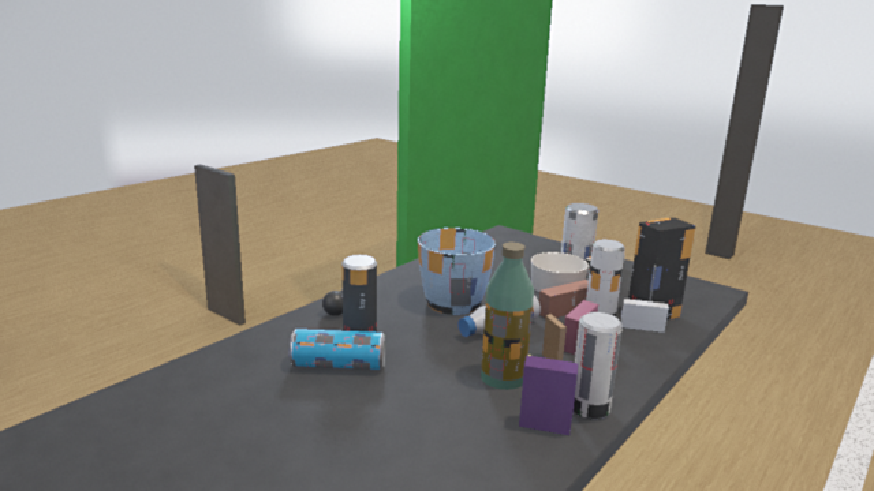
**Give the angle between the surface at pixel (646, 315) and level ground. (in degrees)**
~90 deg

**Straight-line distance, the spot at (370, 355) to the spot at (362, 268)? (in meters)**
~0.131 m

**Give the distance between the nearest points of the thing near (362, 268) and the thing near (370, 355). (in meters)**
~0.029 m

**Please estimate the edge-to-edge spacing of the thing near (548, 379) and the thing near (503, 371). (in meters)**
~0.062 m

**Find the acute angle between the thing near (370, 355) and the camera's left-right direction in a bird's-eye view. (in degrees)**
~1 deg

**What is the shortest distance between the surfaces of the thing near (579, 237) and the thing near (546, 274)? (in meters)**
~0.057 m

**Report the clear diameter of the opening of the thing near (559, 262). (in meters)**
~0.104 m

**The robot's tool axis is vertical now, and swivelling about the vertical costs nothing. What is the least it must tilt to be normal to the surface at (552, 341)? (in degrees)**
~89 deg

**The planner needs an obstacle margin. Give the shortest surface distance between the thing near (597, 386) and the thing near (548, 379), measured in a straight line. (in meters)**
~0.019 m

